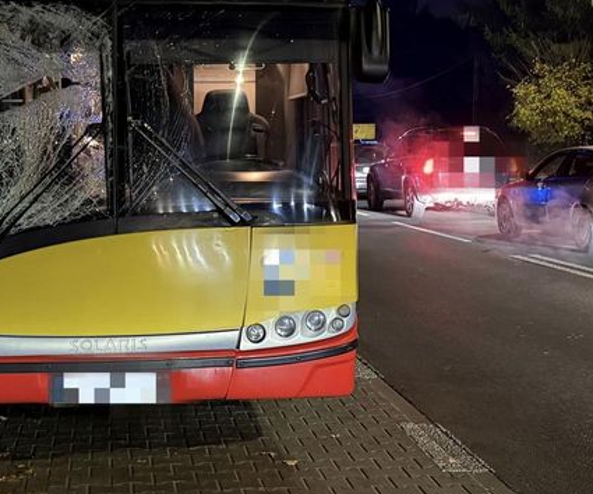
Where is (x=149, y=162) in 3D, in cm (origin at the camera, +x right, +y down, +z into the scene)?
(-75, -43, 541)

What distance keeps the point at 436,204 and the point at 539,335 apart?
15079 millimetres

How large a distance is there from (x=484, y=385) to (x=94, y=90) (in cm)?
404

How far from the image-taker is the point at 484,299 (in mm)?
12187

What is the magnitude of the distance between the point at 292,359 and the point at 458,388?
2.62m

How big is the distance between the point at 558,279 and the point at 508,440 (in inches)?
291

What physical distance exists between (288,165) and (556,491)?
215 centimetres

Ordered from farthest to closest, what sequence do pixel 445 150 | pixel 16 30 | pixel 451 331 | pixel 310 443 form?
pixel 445 150
pixel 451 331
pixel 310 443
pixel 16 30

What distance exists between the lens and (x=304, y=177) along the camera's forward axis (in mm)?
5744

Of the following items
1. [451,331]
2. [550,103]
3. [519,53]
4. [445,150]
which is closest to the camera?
[451,331]

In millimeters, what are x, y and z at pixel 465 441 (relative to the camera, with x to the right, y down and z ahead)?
(988, 1147, 6598)

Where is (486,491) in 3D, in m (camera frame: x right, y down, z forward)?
(0.94, 1.23, 5.63)

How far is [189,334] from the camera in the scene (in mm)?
5469

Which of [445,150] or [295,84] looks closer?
[295,84]

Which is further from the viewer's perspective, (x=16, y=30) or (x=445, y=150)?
(x=445, y=150)

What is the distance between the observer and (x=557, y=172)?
17193 mm

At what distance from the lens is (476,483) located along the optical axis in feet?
18.9

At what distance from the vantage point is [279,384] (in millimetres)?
5686

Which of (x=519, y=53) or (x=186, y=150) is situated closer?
(x=186, y=150)

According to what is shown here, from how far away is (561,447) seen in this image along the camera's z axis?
652 centimetres

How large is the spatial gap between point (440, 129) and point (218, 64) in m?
19.2

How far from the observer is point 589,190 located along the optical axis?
15717 millimetres

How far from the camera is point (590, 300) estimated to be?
11983 mm
